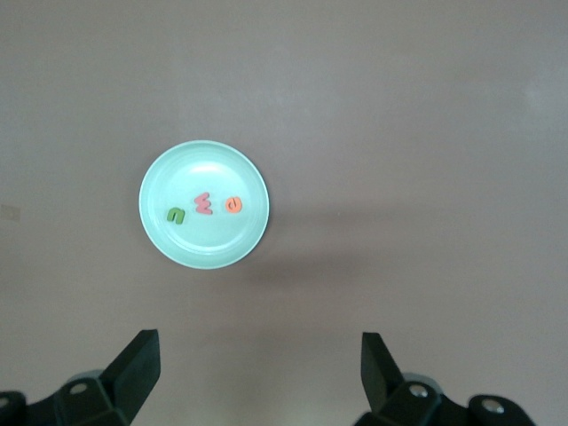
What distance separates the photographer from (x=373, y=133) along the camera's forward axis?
1.766 ft

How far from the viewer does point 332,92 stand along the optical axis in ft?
1.73

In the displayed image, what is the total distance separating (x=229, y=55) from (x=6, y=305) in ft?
1.82

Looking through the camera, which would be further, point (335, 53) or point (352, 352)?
point (352, 352)

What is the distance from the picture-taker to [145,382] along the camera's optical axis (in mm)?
135

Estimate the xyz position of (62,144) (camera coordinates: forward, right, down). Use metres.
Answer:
(0.530, -0.348, -0.109)

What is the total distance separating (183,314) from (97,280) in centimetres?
15.4

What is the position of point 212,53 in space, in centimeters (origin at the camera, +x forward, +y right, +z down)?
(51.2, -11.1, -24.1)

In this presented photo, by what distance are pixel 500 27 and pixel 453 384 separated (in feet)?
1.98

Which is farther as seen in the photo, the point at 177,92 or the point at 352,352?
the point at 352,352

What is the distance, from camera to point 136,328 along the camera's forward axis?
1.921 ft

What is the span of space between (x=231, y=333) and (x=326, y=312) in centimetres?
16.7

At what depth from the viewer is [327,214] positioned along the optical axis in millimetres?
558

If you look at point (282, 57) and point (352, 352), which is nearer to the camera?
point (282, 57)

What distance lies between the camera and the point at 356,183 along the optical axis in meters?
0.55

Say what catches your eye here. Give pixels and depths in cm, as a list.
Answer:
- green plate (203, 204): 54.3 cm

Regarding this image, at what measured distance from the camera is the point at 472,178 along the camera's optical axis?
55.4cm

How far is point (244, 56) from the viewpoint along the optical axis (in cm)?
51.4
